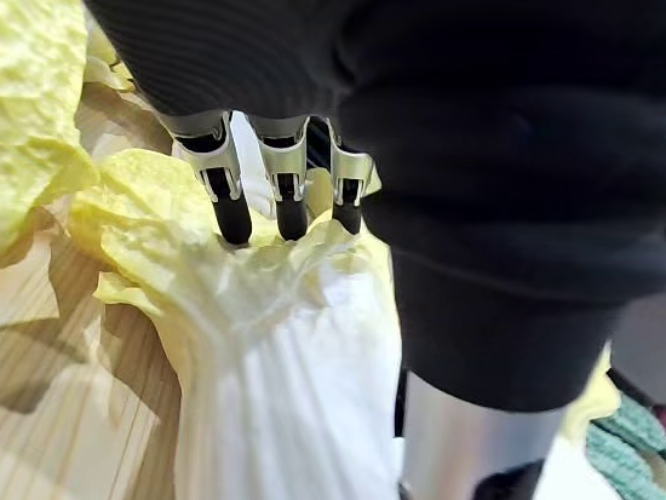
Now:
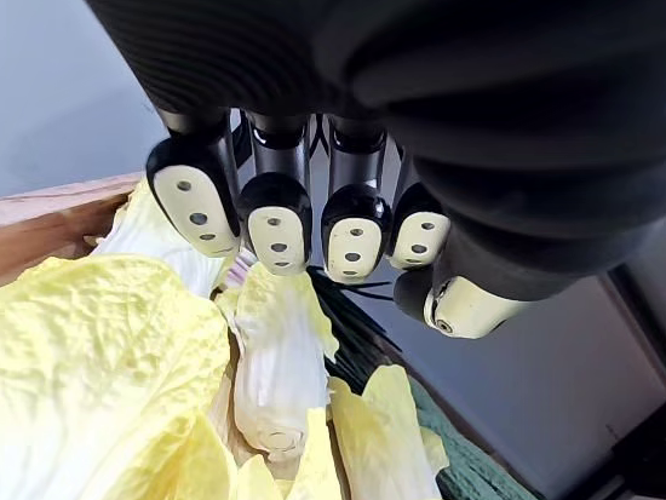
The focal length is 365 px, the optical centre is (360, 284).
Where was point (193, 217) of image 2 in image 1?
moved
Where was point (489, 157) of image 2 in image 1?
on the gripper
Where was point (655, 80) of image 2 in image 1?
on the gripper
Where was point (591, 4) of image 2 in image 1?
on the gripper
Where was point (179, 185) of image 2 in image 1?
moved
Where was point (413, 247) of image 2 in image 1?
moved
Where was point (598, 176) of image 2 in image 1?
on the gripper
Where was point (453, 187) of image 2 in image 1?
on the gripper
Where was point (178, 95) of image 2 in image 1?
on the gripper
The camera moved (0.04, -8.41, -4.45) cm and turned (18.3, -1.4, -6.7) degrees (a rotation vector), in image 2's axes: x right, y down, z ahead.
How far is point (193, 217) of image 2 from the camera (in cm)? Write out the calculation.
Same point in image 1: it moved, so can't triangulate
Depth ≈ 10.8 cm
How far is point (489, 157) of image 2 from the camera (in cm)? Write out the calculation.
Same point in image 1: it moves with the camera, so can't triangulate
Depth ≈ 5.1 cm
